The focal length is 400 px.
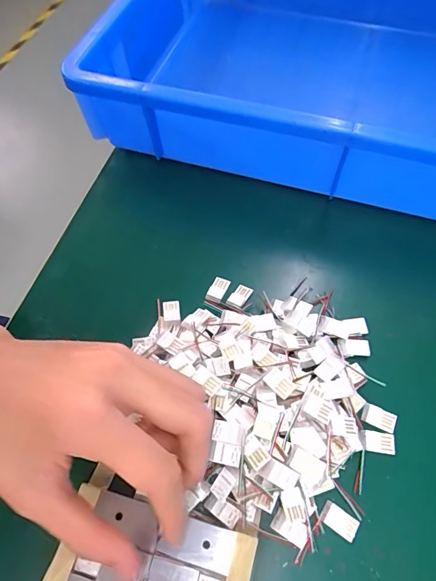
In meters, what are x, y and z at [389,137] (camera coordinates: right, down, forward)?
(0.108, -0.096, 0.253)

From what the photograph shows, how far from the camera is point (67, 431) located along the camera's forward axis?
6.23 inches

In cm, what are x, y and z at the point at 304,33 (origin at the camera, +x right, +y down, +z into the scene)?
(9.9, -29.5, 46.2)

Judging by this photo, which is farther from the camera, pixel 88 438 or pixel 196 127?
pixel 196 127

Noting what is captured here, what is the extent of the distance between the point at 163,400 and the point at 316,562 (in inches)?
4.91

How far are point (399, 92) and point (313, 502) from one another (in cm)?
49.6

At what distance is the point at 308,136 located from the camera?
268 mm

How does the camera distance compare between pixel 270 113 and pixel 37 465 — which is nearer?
pixel 37 465

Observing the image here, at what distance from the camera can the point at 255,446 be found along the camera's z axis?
227 millimetres

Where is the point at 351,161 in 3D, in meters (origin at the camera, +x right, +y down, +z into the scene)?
(0.092, -0.089, 0.277)

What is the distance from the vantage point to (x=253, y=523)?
0.223m

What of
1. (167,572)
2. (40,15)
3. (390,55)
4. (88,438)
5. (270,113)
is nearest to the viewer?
(88,438)

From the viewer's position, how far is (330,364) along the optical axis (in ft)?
0.849

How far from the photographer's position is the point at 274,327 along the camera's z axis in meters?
0.271

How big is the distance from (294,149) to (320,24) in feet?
0.822

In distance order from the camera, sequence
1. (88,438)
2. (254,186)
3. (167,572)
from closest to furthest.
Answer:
(88,438)
(167,572)
(254,186)

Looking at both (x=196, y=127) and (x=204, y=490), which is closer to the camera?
(x=204, y=490)

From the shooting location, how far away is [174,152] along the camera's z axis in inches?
13.23

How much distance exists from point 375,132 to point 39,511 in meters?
0.280

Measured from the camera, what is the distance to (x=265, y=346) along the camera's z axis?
0.836 feet

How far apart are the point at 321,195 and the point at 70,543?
28.6cm

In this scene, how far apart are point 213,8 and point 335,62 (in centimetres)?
15.9

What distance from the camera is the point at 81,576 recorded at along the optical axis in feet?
0.681
